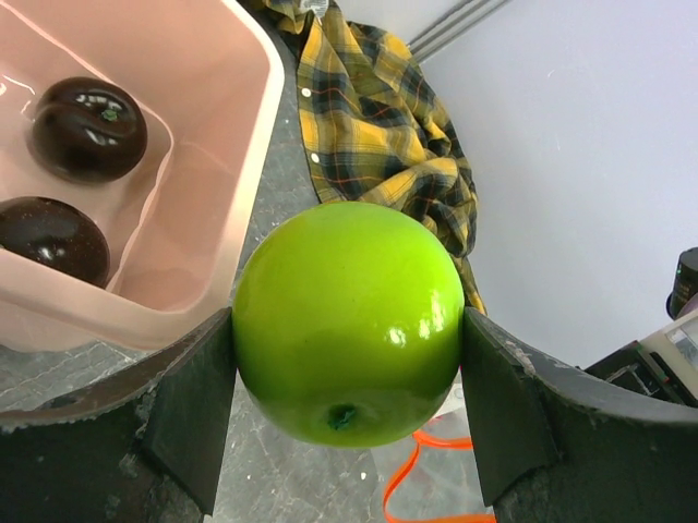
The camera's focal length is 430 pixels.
When the glossy dark brown fruit at <88, 130> is moved to the glossy light green plastic fruit at <350, 302>, does it go right or left in the photo?
Options: left | right
right
is the glossy light green plastic fruit at <350, 302> narrow enough for a gripper opening of 4 in?
Options: No | Yes
Yes
Is the glossy light green plastic fruit at <350, 302> a place that the glossy dark brown fruit at <88, 130> reaches by moving closer to the camera or farther from the camera?
Options: closer | farther
closer
Where is the glossy dark brown fruit at <88, 130> vertically in the frame compared to the glossy light green plastic fruit at <350, 302>, up or down?
Options: up | down
up
